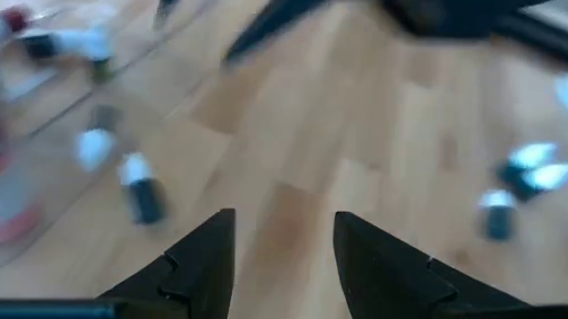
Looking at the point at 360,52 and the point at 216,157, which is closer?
the point at 216,157

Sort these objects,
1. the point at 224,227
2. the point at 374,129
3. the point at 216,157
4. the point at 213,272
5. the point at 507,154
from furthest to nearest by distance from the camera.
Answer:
the point at 507,154 > the point at 374,129 > the point at 216,157 > the point at 224,227 > the point at 213,272

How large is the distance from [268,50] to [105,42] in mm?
158

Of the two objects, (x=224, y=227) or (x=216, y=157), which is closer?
(x=224, y=227)

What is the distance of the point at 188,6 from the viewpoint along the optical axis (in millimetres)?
370

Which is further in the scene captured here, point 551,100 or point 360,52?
point 551,100

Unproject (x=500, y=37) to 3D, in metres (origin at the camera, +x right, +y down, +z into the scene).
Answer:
(0.303, -0.170, 0.533)

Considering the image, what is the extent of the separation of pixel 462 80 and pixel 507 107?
0.187 feet

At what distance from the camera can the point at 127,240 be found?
21.3cm

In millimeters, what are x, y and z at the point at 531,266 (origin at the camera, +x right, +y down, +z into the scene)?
(193, 84, 297)

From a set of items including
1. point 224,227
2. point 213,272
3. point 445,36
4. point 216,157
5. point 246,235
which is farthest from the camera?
point 216,157

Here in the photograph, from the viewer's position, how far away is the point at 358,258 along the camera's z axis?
0.292ft

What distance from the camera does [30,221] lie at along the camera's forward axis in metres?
0.20

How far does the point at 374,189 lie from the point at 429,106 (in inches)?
5.61

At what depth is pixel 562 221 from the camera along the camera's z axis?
34.0 cm

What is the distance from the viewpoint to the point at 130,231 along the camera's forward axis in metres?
0.22

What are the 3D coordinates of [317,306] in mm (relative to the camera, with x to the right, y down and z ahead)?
(20, 91, 225)

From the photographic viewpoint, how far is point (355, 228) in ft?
0.31

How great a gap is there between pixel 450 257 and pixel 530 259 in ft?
0.25

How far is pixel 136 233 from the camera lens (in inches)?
8.54

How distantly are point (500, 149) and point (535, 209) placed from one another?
0.07m

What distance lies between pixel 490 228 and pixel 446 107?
0.456 ft

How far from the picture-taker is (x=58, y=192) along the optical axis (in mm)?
217
